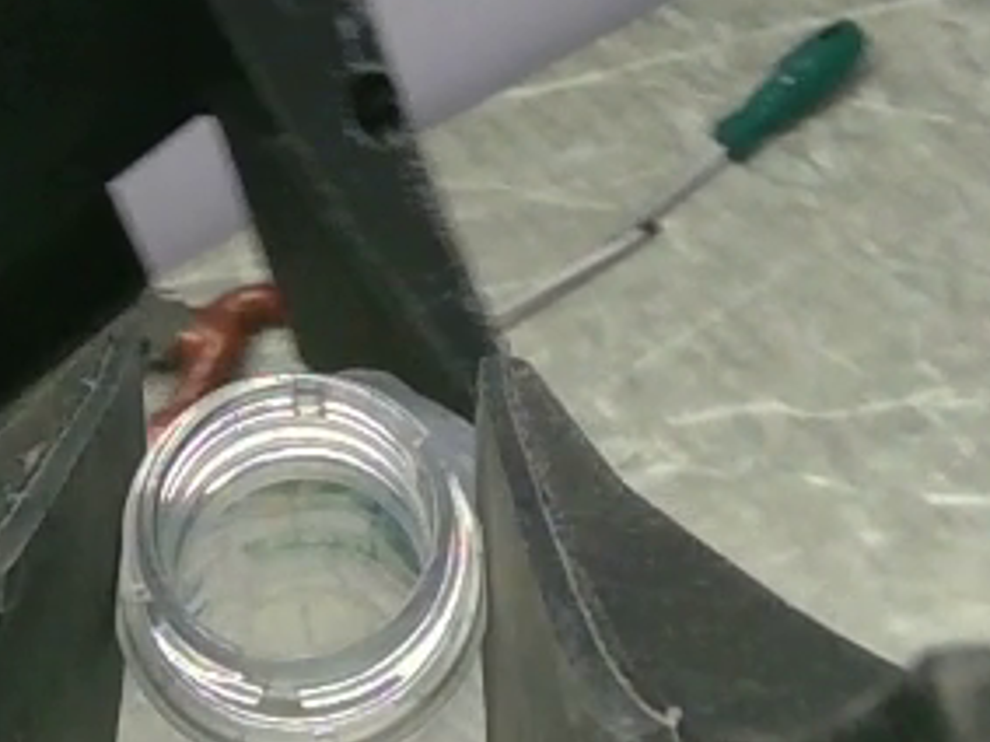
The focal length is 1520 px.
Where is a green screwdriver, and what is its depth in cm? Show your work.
Position in the image: (809, 78)
Endpoints: (571, 293), (860, 29)
Apparent size = √((860 − 571)² + (293 − 29)²) = 391 px
Real size ≈ 18.5 cm
Depth = focal length × real size / apparent size = 1520 × 18.5 / 391 = 71.9 cm
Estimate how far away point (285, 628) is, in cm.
12.7
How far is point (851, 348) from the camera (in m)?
0.624
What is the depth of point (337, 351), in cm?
20.7
